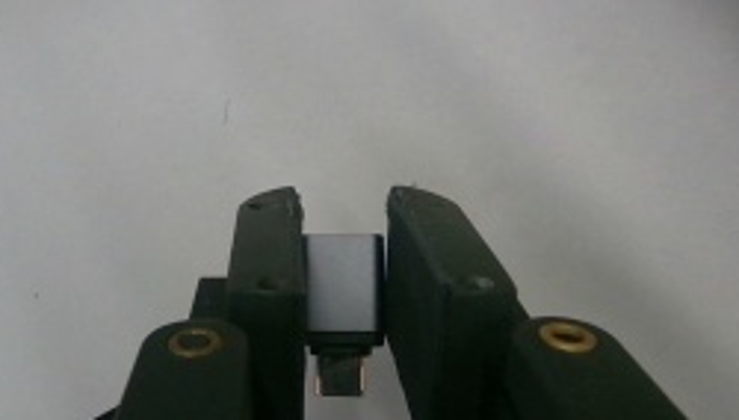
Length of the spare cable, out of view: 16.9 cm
Prompt: Could you estimate how far the spot at (350, 22) is from the camera?
Response: 15.7 centimeters

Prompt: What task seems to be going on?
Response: The gripper seems to be grasping or holding a small grey connector-like piece.

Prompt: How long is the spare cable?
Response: 16.9 cm

Prompt: Estimate the distance from the camera to the spot at (654, 315).
Response: 12.5 centimeters

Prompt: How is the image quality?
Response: Dim and slightly blurry

Prompt: What's the range from the camera to the small grey adapter at (344, 291)?
Response: 9.5 centimeters

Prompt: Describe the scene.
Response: Two dark gripper jaws reach in from the bottom of the view, with a small grey block between them that has a narrower dark end pointing down. Brass-coloured rings are visible on the gripper at either side. Behind it is a plain, pale surface with a few tiny marks.

